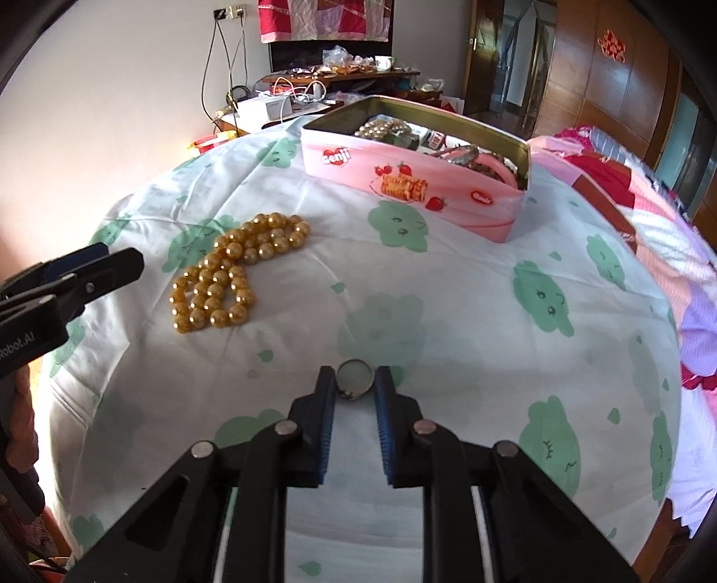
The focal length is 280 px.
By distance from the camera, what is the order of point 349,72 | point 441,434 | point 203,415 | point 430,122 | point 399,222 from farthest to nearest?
point 349,72 > point 430,122 > point 399,222 > point 203,415 > point 441,434

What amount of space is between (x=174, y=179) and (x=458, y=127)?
32.5 centimetres

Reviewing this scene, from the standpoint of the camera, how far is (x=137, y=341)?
0.422 ft

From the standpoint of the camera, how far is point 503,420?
10.9 centimetres

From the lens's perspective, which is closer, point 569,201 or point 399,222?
point 399,222

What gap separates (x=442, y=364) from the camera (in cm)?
12.8

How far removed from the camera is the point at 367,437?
0.109 metres

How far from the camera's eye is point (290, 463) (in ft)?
0.220

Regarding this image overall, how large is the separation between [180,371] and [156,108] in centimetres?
142.5

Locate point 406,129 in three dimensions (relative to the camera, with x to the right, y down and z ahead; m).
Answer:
(0.059, -0.184, 0.239)

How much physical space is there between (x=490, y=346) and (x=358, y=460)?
89 mm

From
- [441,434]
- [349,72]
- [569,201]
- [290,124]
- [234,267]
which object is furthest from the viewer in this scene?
[349,72]

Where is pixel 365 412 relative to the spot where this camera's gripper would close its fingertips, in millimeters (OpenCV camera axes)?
(6, 11, -13)

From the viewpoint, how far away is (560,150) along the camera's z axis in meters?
0.522

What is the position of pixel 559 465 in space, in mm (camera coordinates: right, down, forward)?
(105, 79, 89)

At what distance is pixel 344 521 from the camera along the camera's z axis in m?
0.086

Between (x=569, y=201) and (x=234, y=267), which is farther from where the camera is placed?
(x=569, y=201)

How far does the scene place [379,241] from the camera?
178 mm

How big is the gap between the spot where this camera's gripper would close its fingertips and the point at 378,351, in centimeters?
2.0

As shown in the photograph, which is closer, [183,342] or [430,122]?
[183,342]

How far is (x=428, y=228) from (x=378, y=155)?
6.7 centimetres

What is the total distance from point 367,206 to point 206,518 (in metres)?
0.207

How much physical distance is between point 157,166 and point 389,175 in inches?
56.14

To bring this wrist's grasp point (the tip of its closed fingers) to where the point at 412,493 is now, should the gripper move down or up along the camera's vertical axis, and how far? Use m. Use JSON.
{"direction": "down", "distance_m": 0.041}

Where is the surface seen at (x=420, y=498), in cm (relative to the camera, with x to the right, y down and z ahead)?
(2.9, 8.0, 9.1)

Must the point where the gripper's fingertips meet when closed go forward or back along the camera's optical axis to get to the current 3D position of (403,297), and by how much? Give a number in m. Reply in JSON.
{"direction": "forward", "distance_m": 0.023}

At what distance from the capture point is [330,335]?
0.138m
